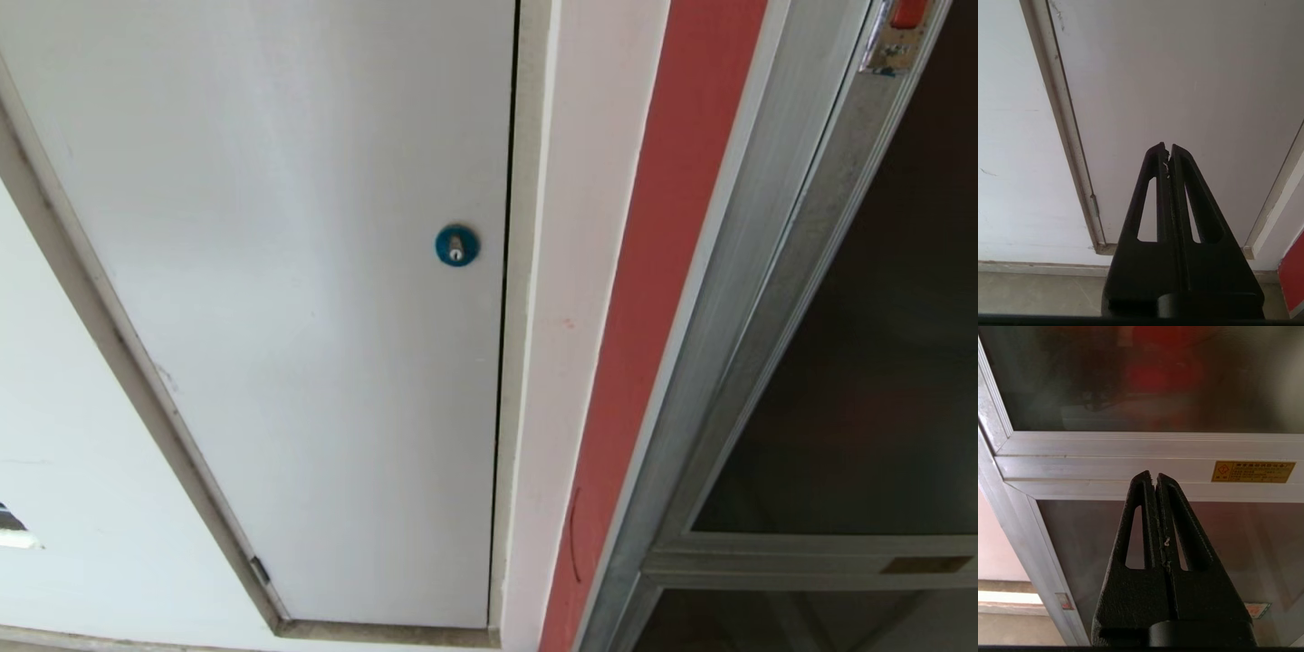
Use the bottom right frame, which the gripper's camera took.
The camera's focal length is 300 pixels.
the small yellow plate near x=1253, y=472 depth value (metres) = 0.35
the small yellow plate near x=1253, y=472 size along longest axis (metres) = 0.09
